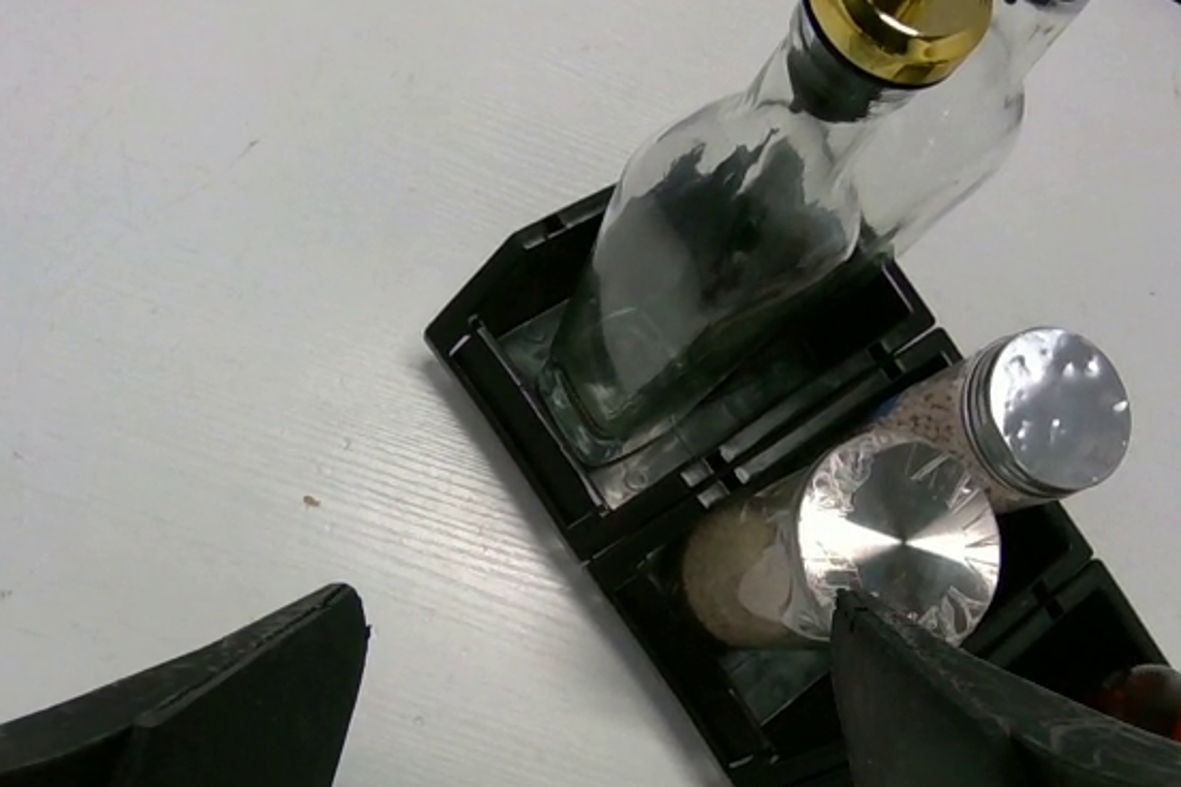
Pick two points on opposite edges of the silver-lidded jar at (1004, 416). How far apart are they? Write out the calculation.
Actual size ≈ 5.3 cm
Edges: (973, 357), (1048, 498)
Size in the image = √((1048 − 973)² + (498 − 357)²) = 160 px
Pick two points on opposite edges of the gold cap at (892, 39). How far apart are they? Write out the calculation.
Actual size ≈ 2.9 cm
Edges: (826, 39), (980, 39)
Size in the image = 980 − 826 = 154 px
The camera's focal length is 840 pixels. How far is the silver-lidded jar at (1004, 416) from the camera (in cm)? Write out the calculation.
Depth = focal length × actual size ÷ size in the image = 840 × 5.3 ÷ 160 = 27.8 cm
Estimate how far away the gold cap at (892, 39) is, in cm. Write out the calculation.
Depth = focal length × actual size ÷ size in the image = 840 × 2.9 ÷ 154 = 15.8 cm
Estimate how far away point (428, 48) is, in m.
0.41
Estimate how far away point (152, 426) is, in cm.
35.0
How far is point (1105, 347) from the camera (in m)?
0.48
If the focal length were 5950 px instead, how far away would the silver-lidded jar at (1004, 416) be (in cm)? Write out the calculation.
Depth = focal length × actual size ÷ size in the image = 5950 × 5.3 ÷ 160 = 197.1 cm
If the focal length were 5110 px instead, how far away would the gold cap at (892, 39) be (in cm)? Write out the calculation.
Depth = focal length × actual size ÷ size in the image = 5110 × 2.9 ÷ 154 = 96.2 cm
